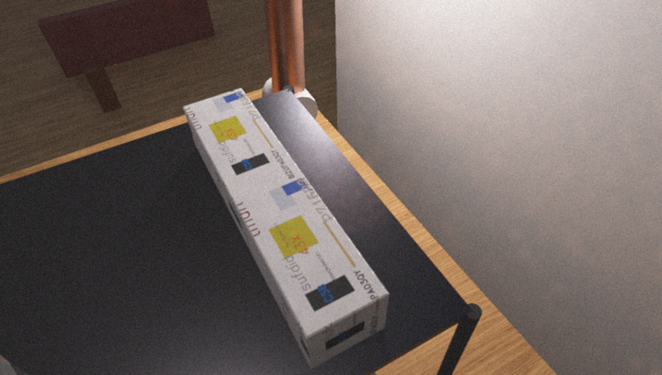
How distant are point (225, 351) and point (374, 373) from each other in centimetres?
31.0

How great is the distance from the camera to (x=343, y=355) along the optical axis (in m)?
0.231

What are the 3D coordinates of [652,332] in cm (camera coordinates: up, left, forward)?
(-16.6, -36.7, 50.4)

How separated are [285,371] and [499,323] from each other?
396 millimetres

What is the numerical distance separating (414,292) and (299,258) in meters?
0.075

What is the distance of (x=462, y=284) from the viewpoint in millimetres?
577

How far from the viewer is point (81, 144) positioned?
1.972 m

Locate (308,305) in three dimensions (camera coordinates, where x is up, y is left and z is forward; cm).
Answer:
(-5.6, 1.1, 20.9)

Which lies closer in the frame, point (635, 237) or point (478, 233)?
point (635, 237)

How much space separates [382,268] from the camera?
0.266m

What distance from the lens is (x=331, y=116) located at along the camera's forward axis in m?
2.062

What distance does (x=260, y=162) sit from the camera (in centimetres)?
27.4

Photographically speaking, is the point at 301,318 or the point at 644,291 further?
the point at 644,291

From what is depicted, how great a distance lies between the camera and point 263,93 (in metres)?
0.622

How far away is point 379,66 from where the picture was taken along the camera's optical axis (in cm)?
80.3

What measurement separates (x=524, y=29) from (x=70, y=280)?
0.500 m

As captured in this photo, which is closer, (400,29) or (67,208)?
(67,208)
